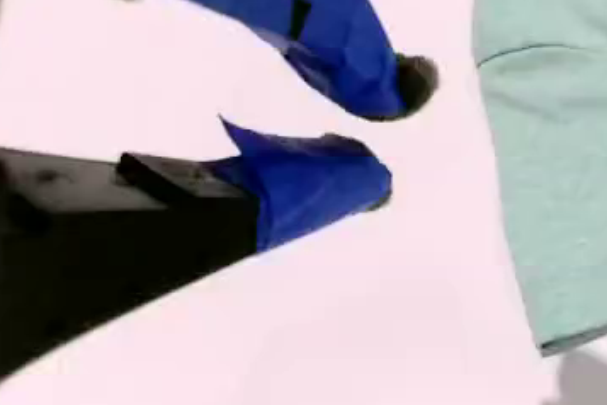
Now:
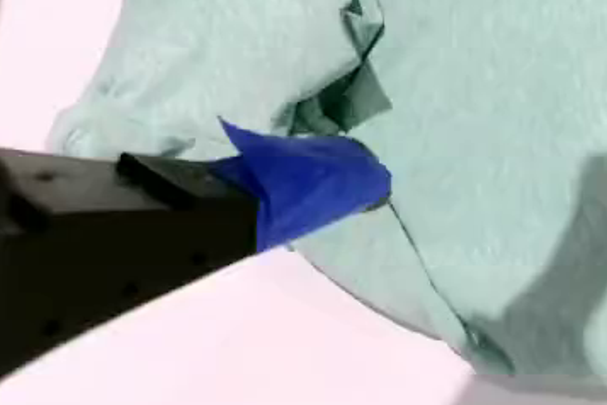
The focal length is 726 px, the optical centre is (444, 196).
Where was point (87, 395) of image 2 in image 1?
[421, 212]
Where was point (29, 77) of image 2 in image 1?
out of view
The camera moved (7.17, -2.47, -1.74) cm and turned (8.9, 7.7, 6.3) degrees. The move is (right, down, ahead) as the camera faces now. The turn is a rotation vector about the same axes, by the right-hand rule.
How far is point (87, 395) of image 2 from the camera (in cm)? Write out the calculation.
In image 1: (421, 212)
Lens distortion: too large to triangulate
Depth ~ 21.5 cm
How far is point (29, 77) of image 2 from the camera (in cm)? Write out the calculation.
In image 1: out of view, so can't triangulate
Depth ~ 30.1 cm
